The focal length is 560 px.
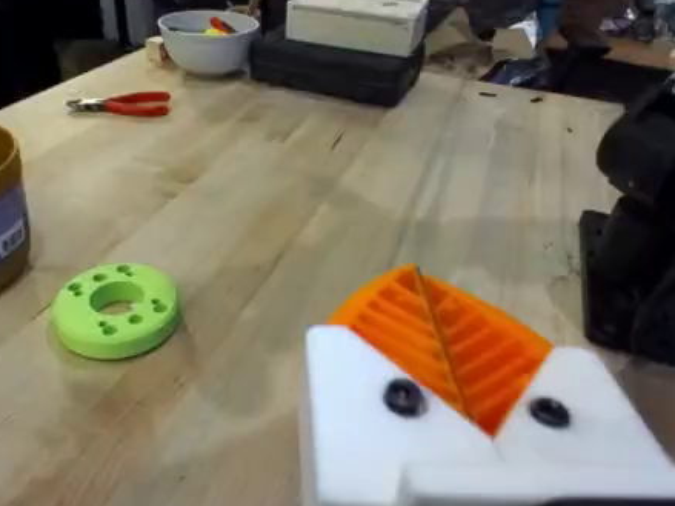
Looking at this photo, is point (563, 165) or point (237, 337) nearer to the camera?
point (237, 337)

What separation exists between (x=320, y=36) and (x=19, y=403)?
0.66 meters

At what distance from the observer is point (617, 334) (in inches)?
17.04

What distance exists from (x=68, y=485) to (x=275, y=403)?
0.13 metres

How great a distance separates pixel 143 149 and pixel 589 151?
551 mm

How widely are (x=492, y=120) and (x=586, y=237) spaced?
0.995 feet

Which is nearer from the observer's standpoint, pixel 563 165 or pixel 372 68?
pixel 563 165

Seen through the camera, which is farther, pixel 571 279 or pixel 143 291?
pixel 571 279

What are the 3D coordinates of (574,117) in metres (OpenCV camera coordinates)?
(0.335, -0.193, 0.842)

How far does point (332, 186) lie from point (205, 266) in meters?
0.19

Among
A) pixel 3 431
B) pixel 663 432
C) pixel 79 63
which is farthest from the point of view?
pixel 79 63

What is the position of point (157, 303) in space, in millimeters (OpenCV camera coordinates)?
(-129, 36, 392)

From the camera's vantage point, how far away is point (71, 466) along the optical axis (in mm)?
299

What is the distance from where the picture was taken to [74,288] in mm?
394

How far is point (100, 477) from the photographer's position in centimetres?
29.7

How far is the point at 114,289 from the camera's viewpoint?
0.40 metres

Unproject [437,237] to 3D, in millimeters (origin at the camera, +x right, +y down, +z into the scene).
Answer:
(93, -14, 539)

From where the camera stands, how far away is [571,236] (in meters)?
0.57

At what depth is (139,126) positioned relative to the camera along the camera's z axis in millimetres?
680

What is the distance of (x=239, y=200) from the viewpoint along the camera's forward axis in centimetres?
55.4

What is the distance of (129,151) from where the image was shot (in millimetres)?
622

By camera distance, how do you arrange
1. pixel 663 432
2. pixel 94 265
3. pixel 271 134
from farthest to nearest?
1. pixel 271 134
2. pixel 94 265
3. pixel 663 432

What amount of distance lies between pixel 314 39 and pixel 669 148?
0.56 meters
